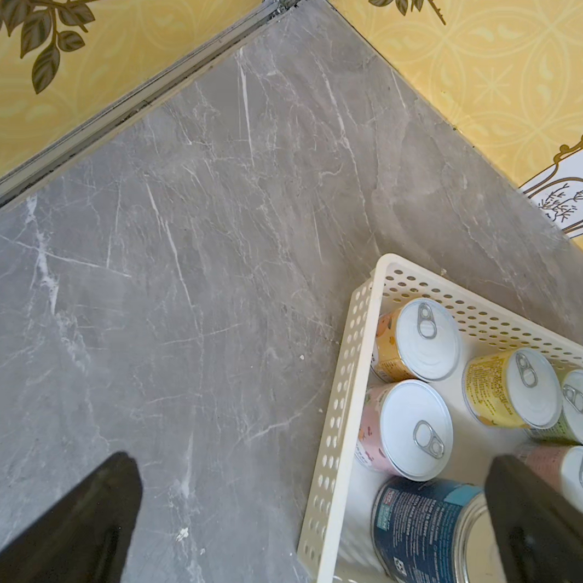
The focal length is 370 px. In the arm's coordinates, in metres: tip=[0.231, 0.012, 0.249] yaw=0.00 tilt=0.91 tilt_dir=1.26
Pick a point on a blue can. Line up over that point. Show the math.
Blue can: at (430, 524)
Spot straight below the gripper: (201, 440)
Error right in the picture ≈ 0.161 m
Error up in the picture ≈ -0.053 m
Picture right, in the arm's axes = (cos(yaw), sin(yaw)) = (cos(0.00), sin(0.00)) = (1.000, 0.000)
Picture up, in the arm's axes = (-sin(yaw), cos(yaw)) = (0.000, 1.000)
Move = error right × picture right + error up × picture up = 0.161 × (1.000, 0.000) + (-0.053) × (0.000, 1.000) = (0.161, -0.053) m
Goal = tip + move = (0.231, 0.012) + (0.161, -0.053) = (0.392, -0.041) m
Length of the move = √(0.161² + (-0.053)²) = 0.169 m
Lined up before moving (within 0.02 m)? 0.169 ≥ 0.02, so no
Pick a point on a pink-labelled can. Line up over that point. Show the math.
Pink-labelled can: at (404, 442)
Spot straight below the gripper: (201, 440)
Error right in the picture ≈ 0.165 m
Error up in the picture ≈ -0.003 m
Picture right, in the arm's axes = (cos(yaw), sin(yaw)) = (cos(0.00), sin(0.00)) = (1.000, 0.000)
Picture up, in the arm's axes = (-sin(yaw), cos(yaw)) = (0.000, 1.000)
Move = error right × picture right + error up × picture up = 0.165 × (1.000, 0.000) + (-0.003) × (0.000, 1.000) = (0.165, -0.003) m
Goal = tip + move = (0.231, 0.012) + (0.165, -0.003) = (0.396, 0.009) m
Length of the move = √(0.165² + (-0.003)²) = 0.165 m
Lined up before moving (within 0.02 m)? 0.165 ≥ 0.02, so no
